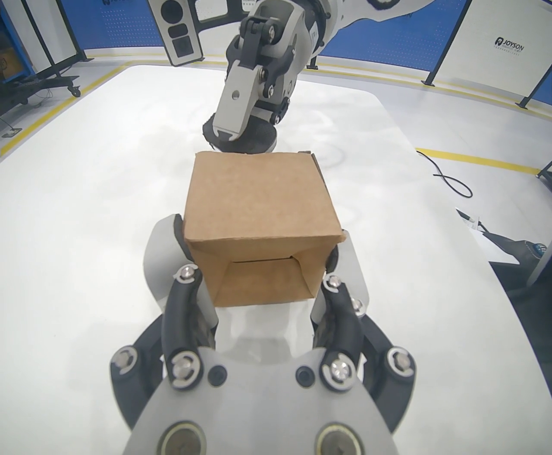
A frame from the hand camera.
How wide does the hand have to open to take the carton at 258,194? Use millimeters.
Roughly 75 millimeters.
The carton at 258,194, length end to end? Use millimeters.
Roughly 105 millimeters.
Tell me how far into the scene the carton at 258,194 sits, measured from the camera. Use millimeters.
Roughly 111 millimeters.
